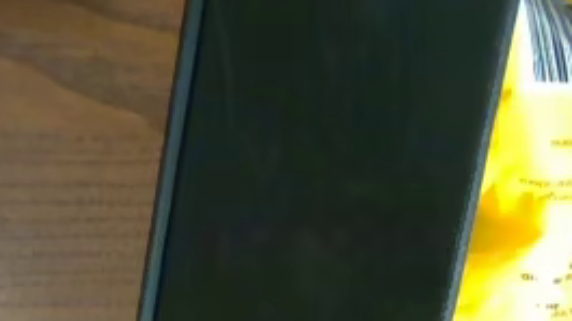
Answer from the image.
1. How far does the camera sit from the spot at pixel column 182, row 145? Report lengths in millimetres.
163 mm
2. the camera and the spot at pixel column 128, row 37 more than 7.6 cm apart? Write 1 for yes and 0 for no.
1
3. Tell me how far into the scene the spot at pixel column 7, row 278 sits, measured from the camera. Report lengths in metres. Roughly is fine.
0.15 m
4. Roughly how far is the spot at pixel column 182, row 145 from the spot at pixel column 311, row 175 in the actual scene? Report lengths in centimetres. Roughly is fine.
4 cm
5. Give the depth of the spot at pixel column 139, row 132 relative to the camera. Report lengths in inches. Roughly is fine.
6 in
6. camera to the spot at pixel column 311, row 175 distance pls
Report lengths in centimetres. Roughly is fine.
13 cm
